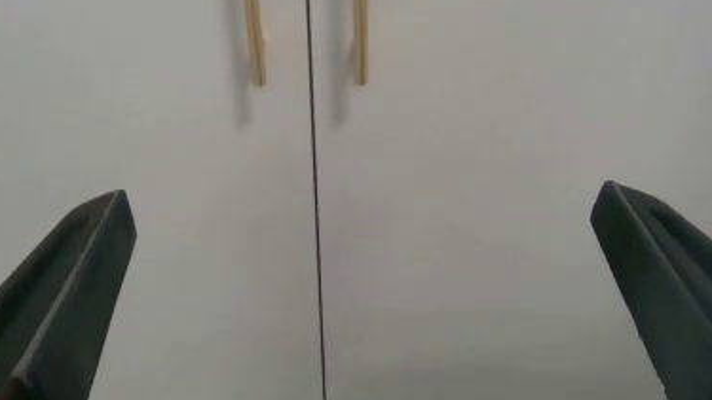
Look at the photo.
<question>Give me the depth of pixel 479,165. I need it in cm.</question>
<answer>I'd say 58.0 cm.</answer>
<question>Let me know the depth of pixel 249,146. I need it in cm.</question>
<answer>Around 56.4 cm.</answer>
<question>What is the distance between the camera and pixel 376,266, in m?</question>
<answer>0.637 m, roughly.</answer>
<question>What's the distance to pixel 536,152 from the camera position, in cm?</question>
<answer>The depth is 57.5 cm.</answer>
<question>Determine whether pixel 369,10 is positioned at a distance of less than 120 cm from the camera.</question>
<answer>yes</answer>
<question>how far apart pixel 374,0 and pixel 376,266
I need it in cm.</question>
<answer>About 26.4 cm.</answer>
